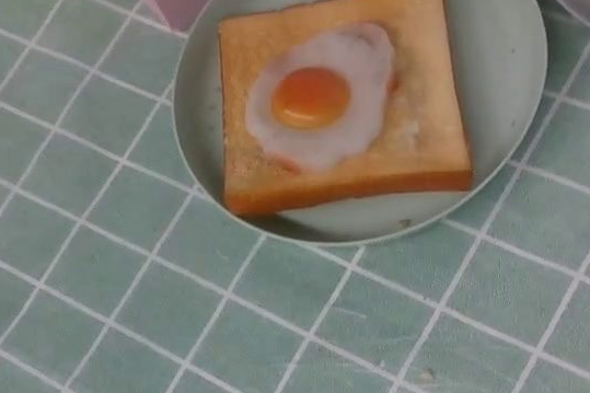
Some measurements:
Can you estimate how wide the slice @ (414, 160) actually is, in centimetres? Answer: 11.4 centimetres
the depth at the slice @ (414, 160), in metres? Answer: 0.461 metres
